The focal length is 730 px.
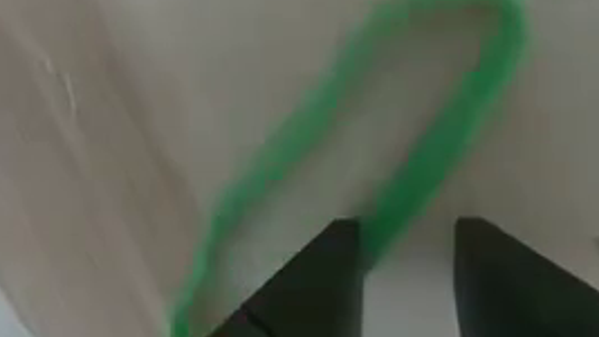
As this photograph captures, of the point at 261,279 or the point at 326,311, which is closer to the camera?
the point at 326,311

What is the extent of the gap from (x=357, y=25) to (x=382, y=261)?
0.04 m

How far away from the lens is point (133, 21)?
9.9cm

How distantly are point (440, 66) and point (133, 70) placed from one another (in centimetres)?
4.2

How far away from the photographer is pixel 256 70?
0.325ft

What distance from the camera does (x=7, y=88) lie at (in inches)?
4.14

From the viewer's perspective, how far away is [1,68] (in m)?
0.10

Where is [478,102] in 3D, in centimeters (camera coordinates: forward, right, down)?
(9.7, 2.4, -0.9)

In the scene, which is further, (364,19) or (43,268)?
(43,268)

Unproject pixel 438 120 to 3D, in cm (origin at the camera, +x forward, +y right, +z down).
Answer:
(9.8, 1.9, -0.7)

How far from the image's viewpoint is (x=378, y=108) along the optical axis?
0.324 feet

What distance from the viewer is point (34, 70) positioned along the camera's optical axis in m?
0.10

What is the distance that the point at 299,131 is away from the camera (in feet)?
0.33

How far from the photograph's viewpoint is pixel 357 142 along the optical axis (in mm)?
101

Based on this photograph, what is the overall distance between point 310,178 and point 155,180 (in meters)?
0.02

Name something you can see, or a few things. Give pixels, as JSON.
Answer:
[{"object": "green band", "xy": [371, 140]}]

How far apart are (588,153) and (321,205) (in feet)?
0.12
